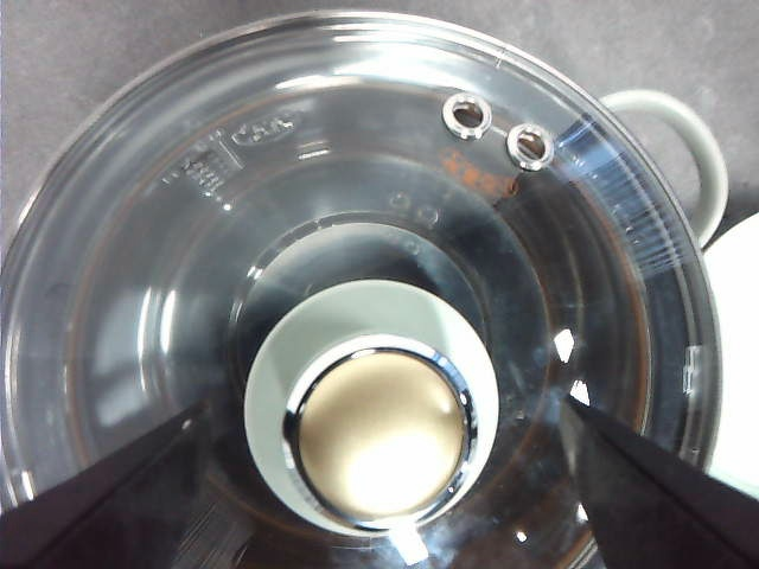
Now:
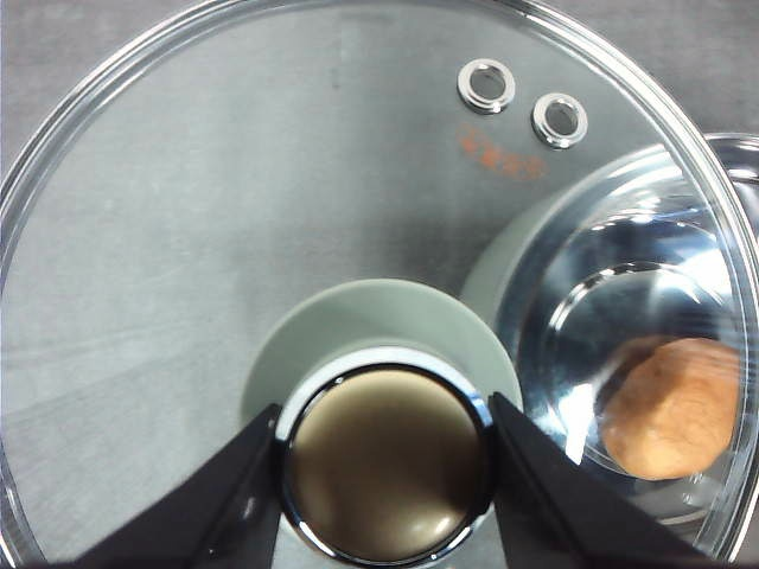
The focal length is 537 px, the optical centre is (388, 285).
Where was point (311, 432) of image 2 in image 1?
moved
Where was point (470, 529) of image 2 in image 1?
moved
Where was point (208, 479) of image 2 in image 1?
on the gripper
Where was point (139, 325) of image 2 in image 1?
out of view
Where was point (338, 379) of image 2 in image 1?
moved
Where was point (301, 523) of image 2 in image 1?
moved
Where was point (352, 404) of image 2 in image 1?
moved
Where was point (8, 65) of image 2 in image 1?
out of view
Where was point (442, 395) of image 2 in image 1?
moved
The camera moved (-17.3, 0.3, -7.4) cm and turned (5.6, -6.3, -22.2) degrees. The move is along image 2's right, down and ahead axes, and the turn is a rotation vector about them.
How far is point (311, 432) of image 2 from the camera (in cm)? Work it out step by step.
Match in image 1: it moved, so can't triangulate
Depth ≈ 10.0 cm
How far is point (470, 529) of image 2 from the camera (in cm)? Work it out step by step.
Match in image 1: it moved, so can't triangulate
Depth ≈ 10.2 cm
